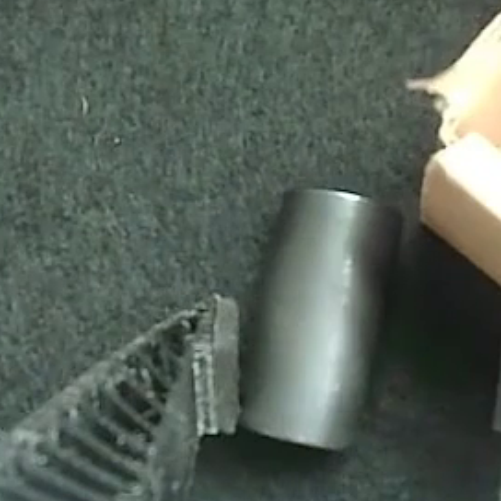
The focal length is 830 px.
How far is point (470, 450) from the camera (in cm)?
12.7
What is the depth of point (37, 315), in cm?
13.6
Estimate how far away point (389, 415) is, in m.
0.129
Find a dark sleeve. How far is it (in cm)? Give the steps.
Pixel: (319, 317)
Opposite edges: (286, 440), (343, 190)
Size in pixels = sqrt((343 - 286)**2 + (440 - 190)**2) = 256 px
True size ~ 3.7 cm
Depth = focal length * true size / size in pixels = 830 * 3.7 / 256 = 12.0 cm
